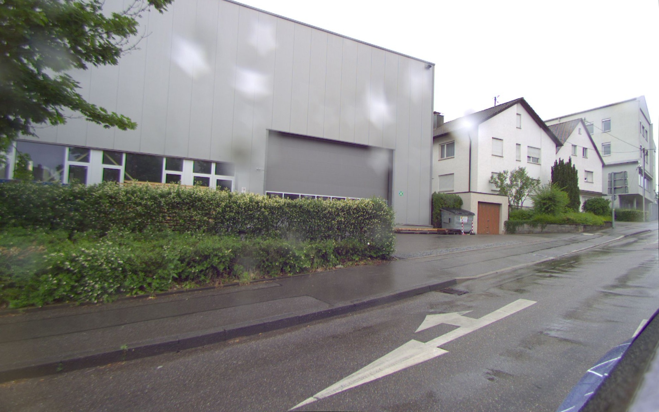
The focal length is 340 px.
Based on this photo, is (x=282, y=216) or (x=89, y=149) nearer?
(x=282, y=216)

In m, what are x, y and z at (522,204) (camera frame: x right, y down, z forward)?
(16.71, 0.20, 28.89)

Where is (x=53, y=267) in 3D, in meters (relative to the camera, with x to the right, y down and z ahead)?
(-3.91, 0.91, 4.91)

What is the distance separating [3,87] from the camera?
5909mm

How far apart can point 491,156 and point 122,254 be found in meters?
27.6

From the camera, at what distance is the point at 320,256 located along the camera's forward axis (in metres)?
7.87

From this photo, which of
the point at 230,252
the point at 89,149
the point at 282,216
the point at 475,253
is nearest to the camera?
the point at 230,252

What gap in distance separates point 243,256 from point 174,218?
1.81 metres

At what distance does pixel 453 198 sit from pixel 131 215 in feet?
66.5

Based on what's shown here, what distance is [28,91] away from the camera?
596 cm

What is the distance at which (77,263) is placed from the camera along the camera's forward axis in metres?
5.06

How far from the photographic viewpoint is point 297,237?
28.1 feet

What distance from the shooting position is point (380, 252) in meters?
8.89

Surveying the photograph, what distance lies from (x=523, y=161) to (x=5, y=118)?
3241 centimetres

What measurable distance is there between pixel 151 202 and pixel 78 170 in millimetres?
13571

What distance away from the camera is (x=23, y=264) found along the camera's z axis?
498 cm

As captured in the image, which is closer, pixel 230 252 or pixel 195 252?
pixel 195 252

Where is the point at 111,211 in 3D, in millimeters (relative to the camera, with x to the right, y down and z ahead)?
(-4245, 185, 6760)

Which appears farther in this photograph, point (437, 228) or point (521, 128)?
point (521, 128)

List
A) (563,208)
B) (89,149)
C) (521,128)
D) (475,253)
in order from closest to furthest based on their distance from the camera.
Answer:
(475,253) → (89,149) → (563,208) → (521,128)

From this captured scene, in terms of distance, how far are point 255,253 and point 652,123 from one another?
70759mm

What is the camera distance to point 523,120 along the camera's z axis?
96.2 feet

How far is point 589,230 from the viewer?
70.6 ft
